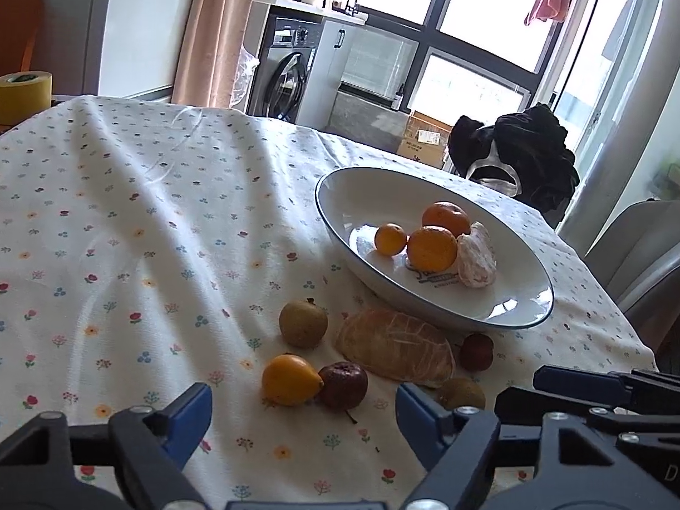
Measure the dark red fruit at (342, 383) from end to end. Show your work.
Real span: about 2.5 cm
Edge pixels: (339, 412), (345, 361)
Span in pixels = sqrt((345 - 339)^2 + (412 - 361)^2) = 51 px
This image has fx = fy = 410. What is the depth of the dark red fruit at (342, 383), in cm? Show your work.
Depth = focal length * real span / span in pixels = 410 * 2.5 / 51 = 20.1 cm
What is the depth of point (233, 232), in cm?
30.1
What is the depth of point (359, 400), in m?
0.200
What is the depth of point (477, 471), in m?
0.069
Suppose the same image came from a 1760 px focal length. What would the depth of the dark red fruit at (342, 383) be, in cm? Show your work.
Depth = focal length * real span / span in pixels = 1760 * 2.5 / 51 = 86.3 cm
